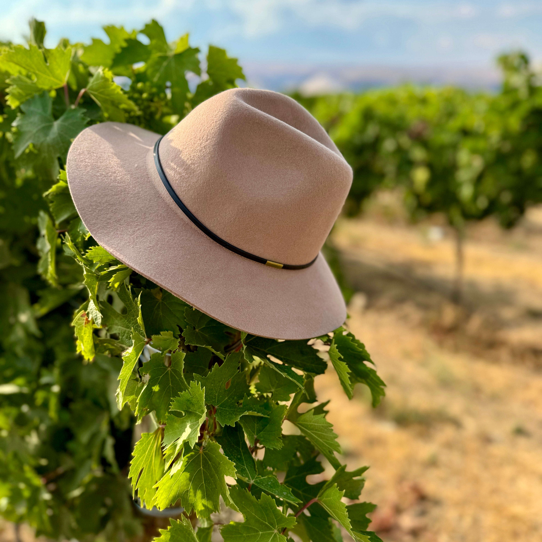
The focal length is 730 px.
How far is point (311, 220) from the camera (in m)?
0.815
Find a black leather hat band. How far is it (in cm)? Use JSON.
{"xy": [209, 231], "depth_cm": 78.4}
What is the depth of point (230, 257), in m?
0.786
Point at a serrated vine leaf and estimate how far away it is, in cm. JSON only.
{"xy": [249, 464], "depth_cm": 73.3}
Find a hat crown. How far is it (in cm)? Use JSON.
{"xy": [258, 173], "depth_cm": 78.7}
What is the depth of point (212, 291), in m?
0.753
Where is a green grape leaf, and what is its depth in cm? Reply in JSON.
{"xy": [186, 420], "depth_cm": 70.1}
